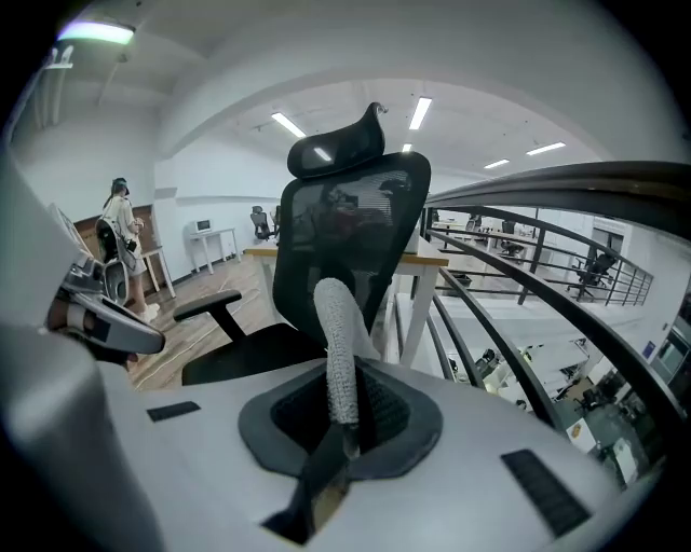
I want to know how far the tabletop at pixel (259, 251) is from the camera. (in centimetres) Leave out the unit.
62.7

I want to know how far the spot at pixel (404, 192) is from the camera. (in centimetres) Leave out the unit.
27.1

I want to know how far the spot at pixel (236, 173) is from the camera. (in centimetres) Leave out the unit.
295.2

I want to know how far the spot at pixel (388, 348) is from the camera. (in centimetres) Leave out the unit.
113.0

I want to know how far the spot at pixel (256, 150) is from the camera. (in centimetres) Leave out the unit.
326.7

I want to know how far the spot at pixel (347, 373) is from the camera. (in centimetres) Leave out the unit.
8.0

